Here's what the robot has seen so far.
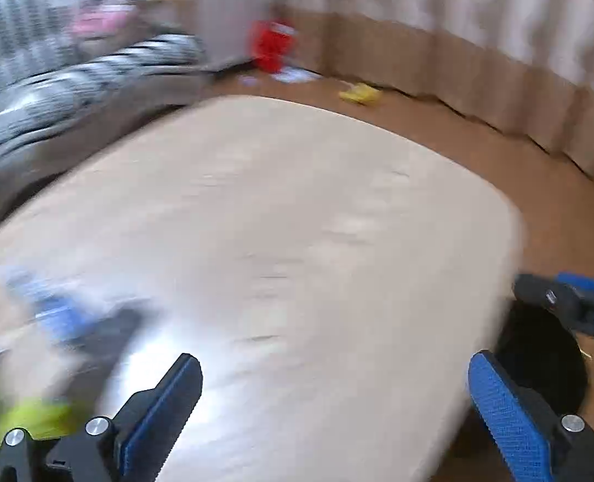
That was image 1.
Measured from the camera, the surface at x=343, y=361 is 21.2 cm away.
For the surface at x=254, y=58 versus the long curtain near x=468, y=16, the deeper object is the surface at x=254, y=58.
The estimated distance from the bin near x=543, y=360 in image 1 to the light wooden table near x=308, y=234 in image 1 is 51.0 cm.
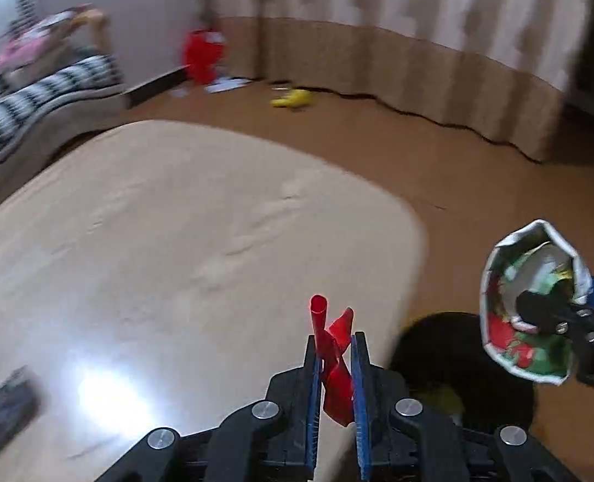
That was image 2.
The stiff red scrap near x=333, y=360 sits 10.9 cm from the camera.
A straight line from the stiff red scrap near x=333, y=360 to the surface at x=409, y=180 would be 114.5 cm long.
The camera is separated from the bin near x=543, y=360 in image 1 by 45.8 cm.
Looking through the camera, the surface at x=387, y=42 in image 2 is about 142.1 cm away.
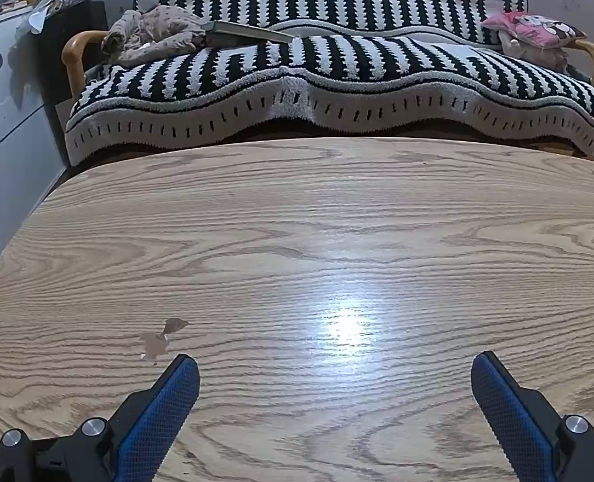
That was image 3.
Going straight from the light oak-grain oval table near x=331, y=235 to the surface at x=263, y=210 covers 7.4 cm.
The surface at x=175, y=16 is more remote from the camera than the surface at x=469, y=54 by 17.8 cm.
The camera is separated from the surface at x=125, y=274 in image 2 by 26.5 cm.
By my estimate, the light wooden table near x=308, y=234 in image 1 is 29.8 cm from the camera.
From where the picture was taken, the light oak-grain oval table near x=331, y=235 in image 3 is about 29.2 cm away.
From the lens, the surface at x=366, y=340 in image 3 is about 21.5 cm away.
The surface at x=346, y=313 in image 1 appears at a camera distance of 23.9 cm.
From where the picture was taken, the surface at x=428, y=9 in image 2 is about 120.4 cm away.
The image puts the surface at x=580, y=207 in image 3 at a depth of 31.3 cm.
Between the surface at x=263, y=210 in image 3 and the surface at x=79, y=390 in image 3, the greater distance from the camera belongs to the surface at x=263, y=210 in image 3.
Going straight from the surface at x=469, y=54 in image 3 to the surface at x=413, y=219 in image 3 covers 78.8 cm.
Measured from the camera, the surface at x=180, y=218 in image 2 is 31.7 cm away.
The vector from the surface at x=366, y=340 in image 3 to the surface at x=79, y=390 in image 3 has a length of 21.4 cm.
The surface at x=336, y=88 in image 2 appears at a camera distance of 170.7 cm.
